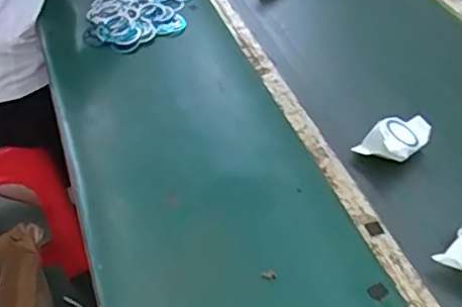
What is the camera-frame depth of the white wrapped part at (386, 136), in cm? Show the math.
Edge pixels: (353, 147), (424, 146)
Actual span parallel to the image plane ≈ 10.7 cm
Apparent span = √((424 − 353)² + (147 − 146)²) = 71 px
Focal length ≈ 580 px
Distance = focal length × actual span / apparent span = 580 × 10.7 / 71 = 87.4 cm
